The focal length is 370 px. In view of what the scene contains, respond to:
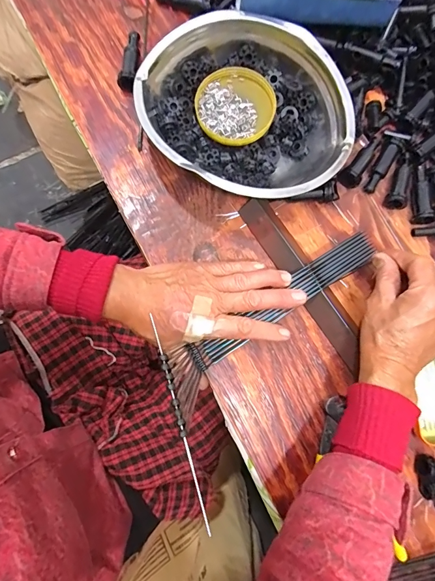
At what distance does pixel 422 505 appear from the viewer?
1.251 ft

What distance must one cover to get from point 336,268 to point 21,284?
30.0 cm

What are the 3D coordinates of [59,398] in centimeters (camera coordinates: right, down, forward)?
(-22.2, 15.1, 51.0)

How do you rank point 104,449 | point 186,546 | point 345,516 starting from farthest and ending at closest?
point 186,546
point 104,449
point 345,516

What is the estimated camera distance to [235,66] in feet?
1.291

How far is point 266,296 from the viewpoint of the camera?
1.196 ft

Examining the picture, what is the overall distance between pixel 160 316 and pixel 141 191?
146 millimetres

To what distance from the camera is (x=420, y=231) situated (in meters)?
0.417

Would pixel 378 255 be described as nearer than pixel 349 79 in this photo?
Yes

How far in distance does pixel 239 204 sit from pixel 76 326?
31.0cm

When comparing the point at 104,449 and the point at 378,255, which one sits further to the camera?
the point at 104,449

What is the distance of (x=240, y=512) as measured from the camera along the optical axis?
30.45 inches

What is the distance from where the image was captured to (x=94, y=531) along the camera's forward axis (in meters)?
0.455

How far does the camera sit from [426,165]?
16.80 inches

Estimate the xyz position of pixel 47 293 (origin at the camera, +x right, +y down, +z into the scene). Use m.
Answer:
(-0.147, 0.002, 0.316)

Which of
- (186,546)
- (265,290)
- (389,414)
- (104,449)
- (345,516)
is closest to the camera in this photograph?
(345,516)

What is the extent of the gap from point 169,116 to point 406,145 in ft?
0.893

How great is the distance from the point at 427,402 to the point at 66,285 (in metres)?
0.389

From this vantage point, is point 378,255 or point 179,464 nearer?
point 378,255

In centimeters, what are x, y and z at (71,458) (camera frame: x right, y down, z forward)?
(-16.9, 19.4, 42.4)

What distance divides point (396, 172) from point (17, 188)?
115.2cm

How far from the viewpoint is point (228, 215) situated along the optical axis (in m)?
0.402

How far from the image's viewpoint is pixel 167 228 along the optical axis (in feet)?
1.297
